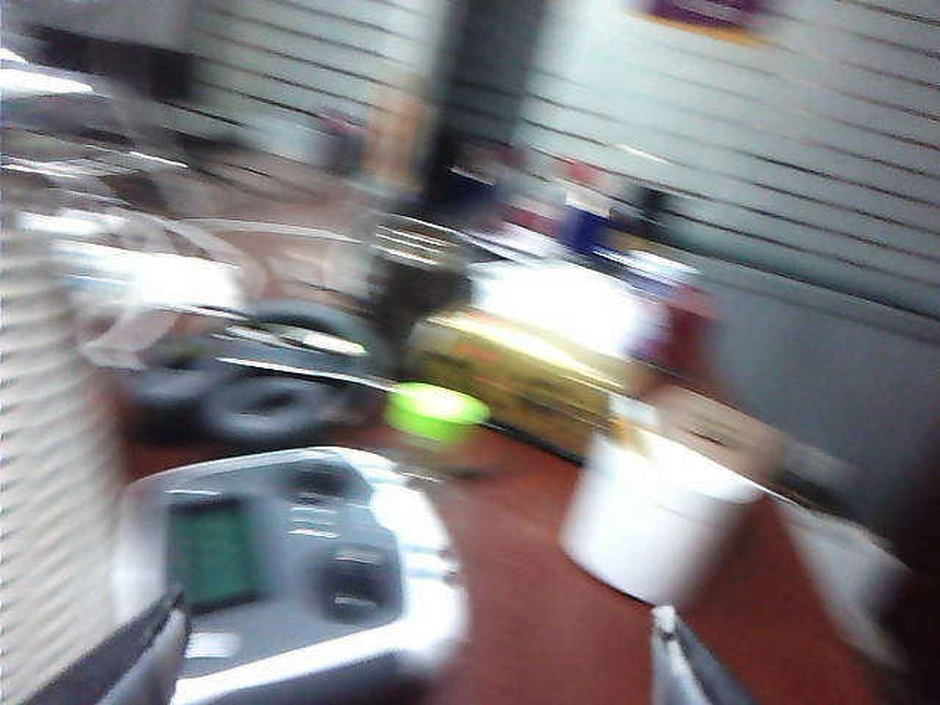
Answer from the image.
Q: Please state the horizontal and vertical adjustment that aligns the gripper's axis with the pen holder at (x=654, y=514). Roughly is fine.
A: 12 centimetres right, 22 centimetres down
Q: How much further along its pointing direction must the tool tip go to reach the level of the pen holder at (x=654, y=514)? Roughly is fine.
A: 27 centimetres
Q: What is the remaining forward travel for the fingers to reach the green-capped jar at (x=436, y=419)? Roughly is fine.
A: 33 centimetres
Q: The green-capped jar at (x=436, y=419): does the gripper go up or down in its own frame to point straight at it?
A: down
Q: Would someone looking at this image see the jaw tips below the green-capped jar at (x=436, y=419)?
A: yes
